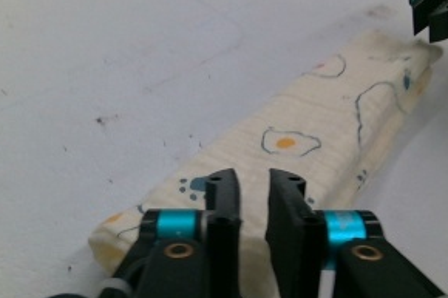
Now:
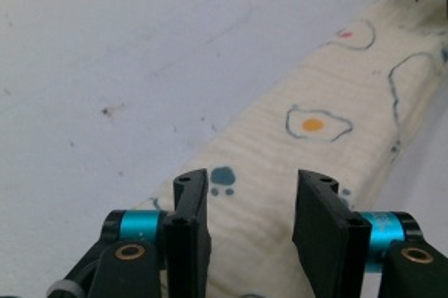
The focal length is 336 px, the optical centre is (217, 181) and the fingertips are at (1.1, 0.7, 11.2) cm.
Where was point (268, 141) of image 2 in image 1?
[244, 156]
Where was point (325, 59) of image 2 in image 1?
[300, 87]
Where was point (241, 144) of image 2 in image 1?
[219, 158]
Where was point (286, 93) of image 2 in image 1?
[264, 117]
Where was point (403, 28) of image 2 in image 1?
[372, 58]
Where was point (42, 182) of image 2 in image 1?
[34, 183]
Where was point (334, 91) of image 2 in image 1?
[306, 115]
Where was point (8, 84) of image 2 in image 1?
[5, 84]
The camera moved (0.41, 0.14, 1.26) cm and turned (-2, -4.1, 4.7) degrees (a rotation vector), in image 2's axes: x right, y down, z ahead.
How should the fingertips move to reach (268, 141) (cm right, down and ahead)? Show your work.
Match in image 1: (244, 156)
Lens distortion: small
Without the rotation = (244, 156) rotated by (2, 4.1, -4.7) degrees = (266, 141)
Parallax in x = 266 - 268 = -2 px, too small to triangulate
Depth by eye ~ 15.2 cm
Right of the camera = (x - centre x) * depth / focal length = (268 - 217) * 15.2 / 336 = 2.3 cm
Down from the camera = (y - centre y) * depth / focal length = (141 - 181) * 15.2 / 336 = -1.8 cm
Offset = (right, down, depth) - fingertips = (2.3, -1.8, 15.2) - (1.1, 0.7, 11.2) = (1.2, -2.5, 4.0) cm
Between the fingers? no
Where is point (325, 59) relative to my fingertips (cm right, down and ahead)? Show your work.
Match in image 1: (300, 87)
Lens distortion: small
Without the rotation = (300, 87) rotated by (2, 4.1, -4.7) degrees = (318, 64)
Parallax in x = 318 - 325 = -7 px, too small to triangulate
Depth by eye ~ 19.4 cm
Right of the camera = (x - centre x) * depth / focal length = (325 - 217) * 19.4 / 336 = 6.2 cm
Down from the camera = (y - centre y) * depth / focal length = (59 - 181) * 19.4 / 336 = -7.0 cm
Offset = (right, down, depth) - fingertips = (6.2, -7.0, 19.4) - (1.1, 0.7, 11.2) = (5.1, -7.7, 8.2) cm
Between the fingers? no
